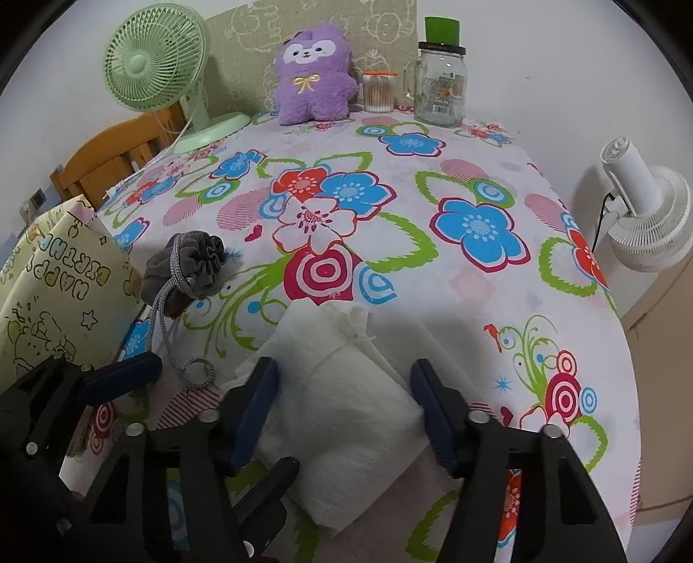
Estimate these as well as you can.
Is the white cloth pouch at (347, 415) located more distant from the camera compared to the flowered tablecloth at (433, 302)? nope
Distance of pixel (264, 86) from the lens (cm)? ~42.9 cm
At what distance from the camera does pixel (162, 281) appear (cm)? ~14.5 cm
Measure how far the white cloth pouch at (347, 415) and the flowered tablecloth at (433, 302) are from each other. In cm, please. ~8.5 cm
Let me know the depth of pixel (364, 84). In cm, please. ~35.3 cm
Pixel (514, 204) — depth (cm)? ~20.4 cm
